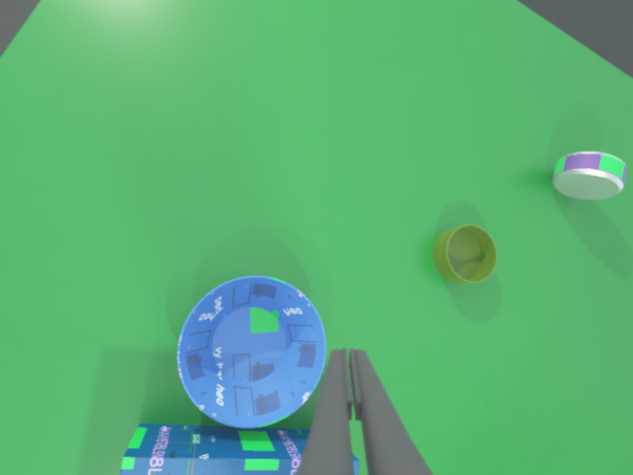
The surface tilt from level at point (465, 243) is 0 degrees.
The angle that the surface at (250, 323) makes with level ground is 0 degrees.
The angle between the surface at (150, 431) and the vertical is 0 degrees.
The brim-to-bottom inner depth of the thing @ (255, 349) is 50 millimetres.
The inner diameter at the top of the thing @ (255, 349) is 147 millimetres.
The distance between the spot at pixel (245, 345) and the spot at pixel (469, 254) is 319 millimetres.
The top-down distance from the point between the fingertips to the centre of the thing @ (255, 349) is 35 millimetres.
